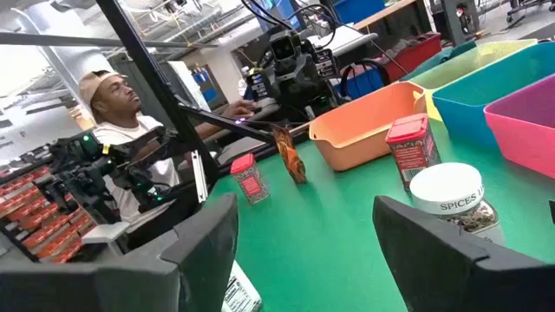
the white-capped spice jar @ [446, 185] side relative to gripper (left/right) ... right
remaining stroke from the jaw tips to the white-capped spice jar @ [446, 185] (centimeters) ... 7
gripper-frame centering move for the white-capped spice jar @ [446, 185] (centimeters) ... 10 right / 3 down
